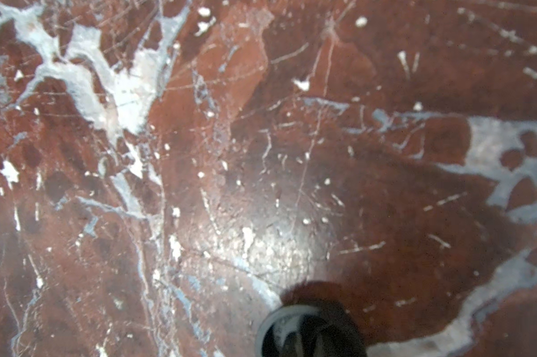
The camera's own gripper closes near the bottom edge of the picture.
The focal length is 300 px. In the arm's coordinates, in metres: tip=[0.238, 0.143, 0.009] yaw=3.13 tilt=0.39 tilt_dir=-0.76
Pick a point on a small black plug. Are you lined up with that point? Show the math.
Small black plug: pixel (350, 351)
Where the gripper would land: (307, 343)
Offset right in the image: about 0.014 m
Offset up in the image: about 0.000 m
Image right, in the arm's axes = (cos(yaw), sin(yaw)) = (cos(3.13), sin(3.13)) = (-1.000, 0.012)
Image up, in the arm's axes = (-sin(yaw), cos(yaw)) = (-0.012, -1.000)
Move = offset right * image right + offset up * image up = 0.014 * (-1.000, 0.012) + 0.000 * (-0.012, -1.000) = (-0.014, 0.000) m
Goal = tip + move = (0.238, 0.143) + (-0.014, 0.000) = (0.224, 0.143) m
Distance to move = sqrt((-0.014)^2 + 0.000^2) = 0.014 m
Lined up (within 0.02 m)? 0.014 < 0.02, so yes
